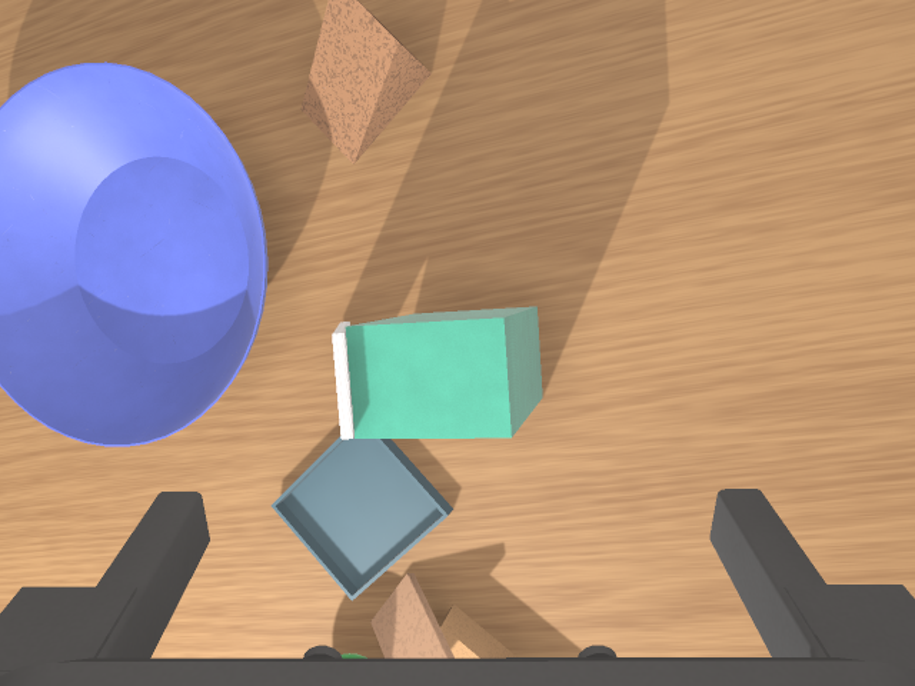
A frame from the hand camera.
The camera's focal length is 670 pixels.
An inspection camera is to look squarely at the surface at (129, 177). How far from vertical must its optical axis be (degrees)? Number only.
0
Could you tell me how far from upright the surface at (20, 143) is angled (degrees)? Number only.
36
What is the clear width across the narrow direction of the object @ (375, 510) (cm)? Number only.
8.5
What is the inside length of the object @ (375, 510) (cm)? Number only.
9.6
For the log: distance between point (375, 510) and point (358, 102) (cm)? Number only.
27.8
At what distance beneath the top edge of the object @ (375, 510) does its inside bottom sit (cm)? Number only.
1.1
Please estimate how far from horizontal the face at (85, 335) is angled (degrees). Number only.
44
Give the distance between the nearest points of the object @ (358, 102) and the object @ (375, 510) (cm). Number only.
17.3
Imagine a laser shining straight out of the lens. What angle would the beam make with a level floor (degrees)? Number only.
74
